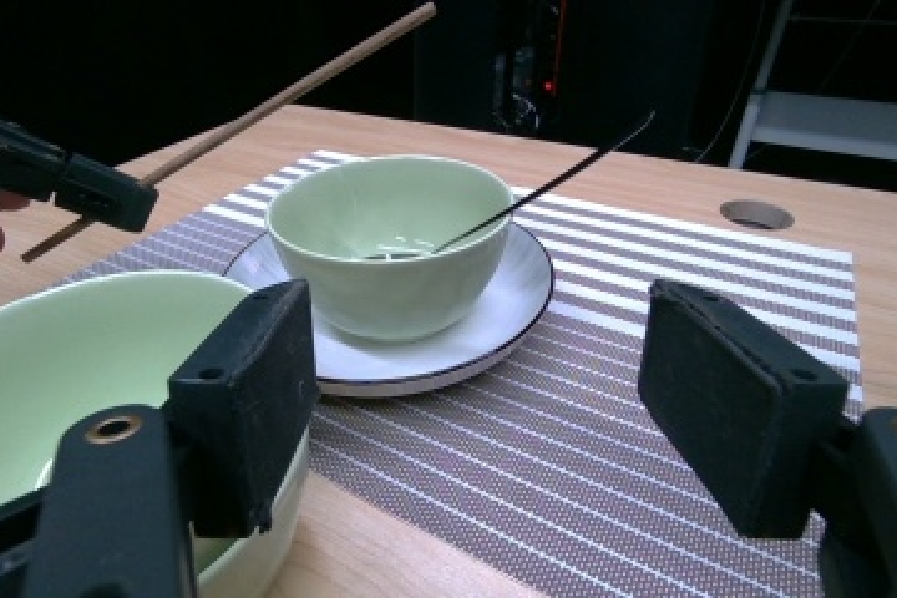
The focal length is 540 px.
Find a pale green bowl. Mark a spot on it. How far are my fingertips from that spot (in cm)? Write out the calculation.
Where the fingertips would meet: pixel (477, 331), depth ≈ 11.2 cm
Pale green bowl: pixel (394, 205), depth ≈ 32.2 cm
Ahead = object depth − fingertip depth = 32.2 − 11.2 = 21.0 cm
Right of the fingertips ≈ -3.2 cm
Down from the fingertips ≈ -6.2 cm
Total distance = √(ahead² + right² + down²) = √(21.0² + (-3.2)² + (-6.2)²) = 22.1 cm
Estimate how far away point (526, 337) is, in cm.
29.2
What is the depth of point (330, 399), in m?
0.26
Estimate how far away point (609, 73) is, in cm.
173.6
